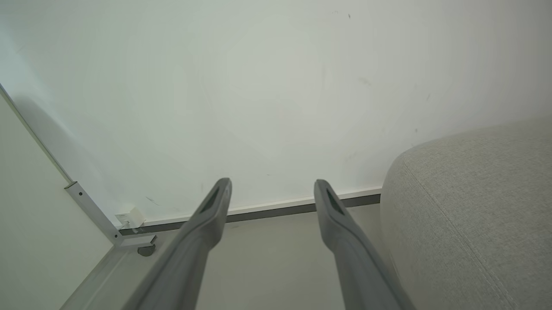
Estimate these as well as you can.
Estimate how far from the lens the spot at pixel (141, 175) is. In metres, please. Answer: The spot at pixel (141, 175) sits about 0.829m away.
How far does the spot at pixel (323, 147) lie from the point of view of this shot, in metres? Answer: 0.670m, roughly.
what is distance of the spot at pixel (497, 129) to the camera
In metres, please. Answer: Around 0.341m.
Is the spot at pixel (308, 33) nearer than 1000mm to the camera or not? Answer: yes
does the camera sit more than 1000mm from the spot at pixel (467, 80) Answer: no
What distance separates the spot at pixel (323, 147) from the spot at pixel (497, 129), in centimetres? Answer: Best guess: 40.1cm.
